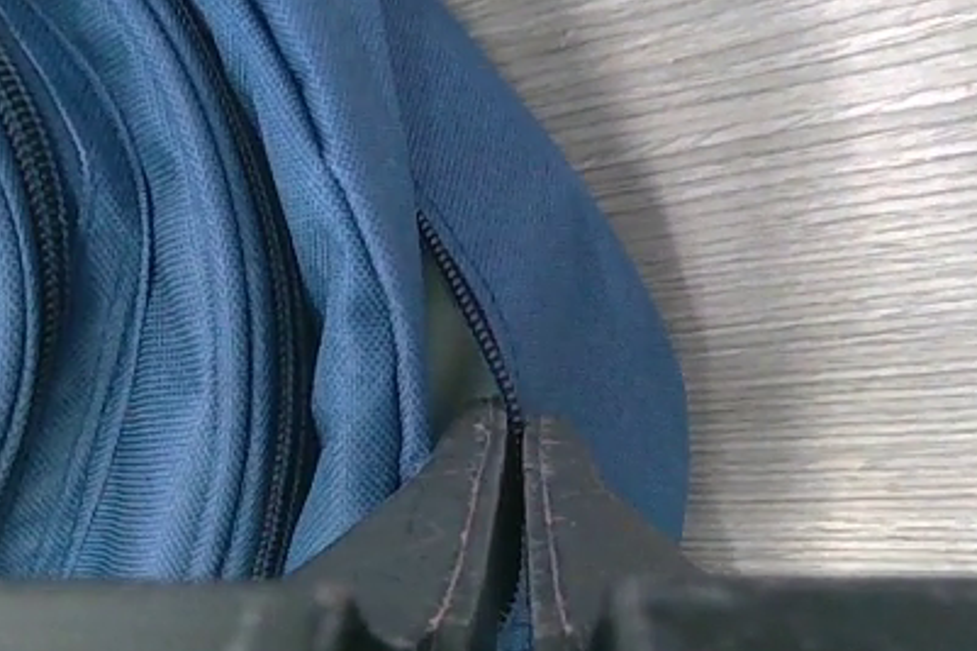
**Question:** Check whether the folded blue fabric near (115, 220) sits less than 0.1 meters away from the jaw tips. Return JSON.
**Answer:** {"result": true}

